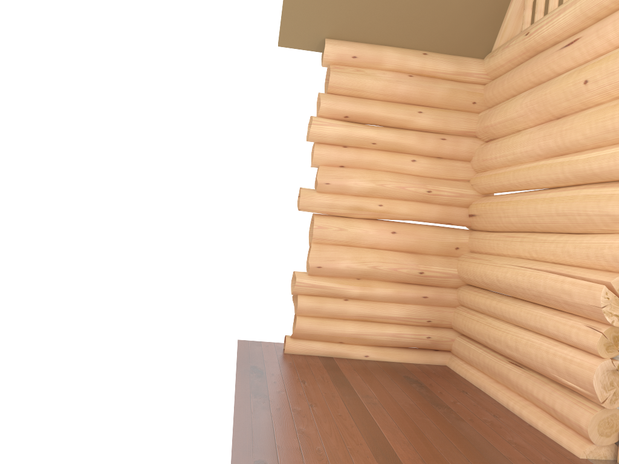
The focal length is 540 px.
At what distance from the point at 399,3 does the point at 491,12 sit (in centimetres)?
127

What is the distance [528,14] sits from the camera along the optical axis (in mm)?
6856

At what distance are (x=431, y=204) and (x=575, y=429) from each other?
362 centimetres

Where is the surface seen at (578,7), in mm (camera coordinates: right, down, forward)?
(2736, -2287, 5459)

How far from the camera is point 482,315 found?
22.8 feet

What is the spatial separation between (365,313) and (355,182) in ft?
6.02

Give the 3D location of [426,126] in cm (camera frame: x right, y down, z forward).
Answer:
(164, -147, 750)

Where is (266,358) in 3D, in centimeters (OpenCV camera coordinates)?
(-56, 166, 703)

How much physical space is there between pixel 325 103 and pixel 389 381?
12.2 ft

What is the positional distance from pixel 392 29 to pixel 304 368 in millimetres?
4679

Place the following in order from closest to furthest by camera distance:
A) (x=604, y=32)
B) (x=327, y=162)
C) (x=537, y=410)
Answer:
(x=604, y=32), (x=537, y=410), (x=327, y=162)

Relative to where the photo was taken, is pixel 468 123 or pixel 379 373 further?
pixel 468 123

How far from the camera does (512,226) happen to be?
21.3 ft

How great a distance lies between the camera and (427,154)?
7511mm

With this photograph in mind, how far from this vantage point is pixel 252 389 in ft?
18.6

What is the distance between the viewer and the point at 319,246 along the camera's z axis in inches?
293

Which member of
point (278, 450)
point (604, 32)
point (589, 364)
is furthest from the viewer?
point (604, 32)

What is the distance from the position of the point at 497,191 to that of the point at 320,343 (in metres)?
3.16

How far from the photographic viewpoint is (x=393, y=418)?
17.0ft

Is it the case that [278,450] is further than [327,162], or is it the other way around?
[327,162]

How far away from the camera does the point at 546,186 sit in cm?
589

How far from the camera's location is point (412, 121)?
7.45 meters
